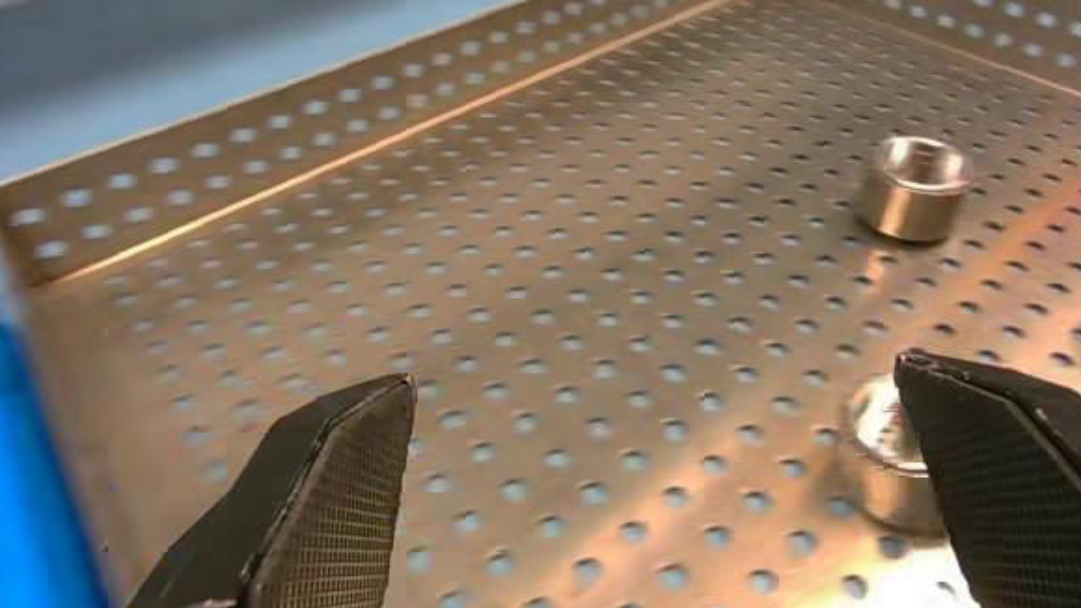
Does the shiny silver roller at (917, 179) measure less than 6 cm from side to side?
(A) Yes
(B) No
A
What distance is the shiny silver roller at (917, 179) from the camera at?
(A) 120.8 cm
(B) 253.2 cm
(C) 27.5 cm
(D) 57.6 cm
C
